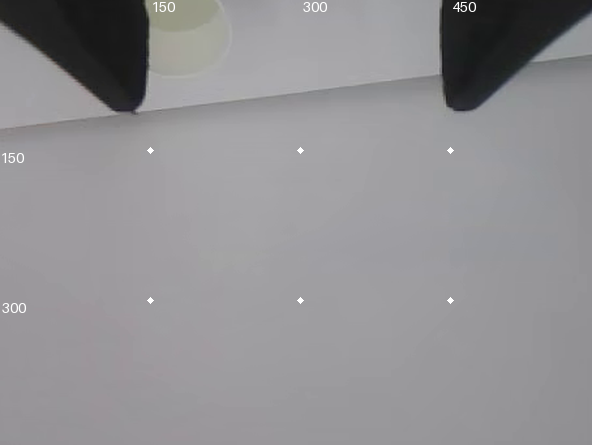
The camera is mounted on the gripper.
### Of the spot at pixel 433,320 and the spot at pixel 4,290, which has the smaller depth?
The spot at pixel 433,320

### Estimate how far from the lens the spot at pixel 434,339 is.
0.468 meters

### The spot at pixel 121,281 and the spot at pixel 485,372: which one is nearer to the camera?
The spot at pixel 485,372

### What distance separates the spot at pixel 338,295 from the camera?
0.504 meters

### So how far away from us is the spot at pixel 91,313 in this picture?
0.530 meters

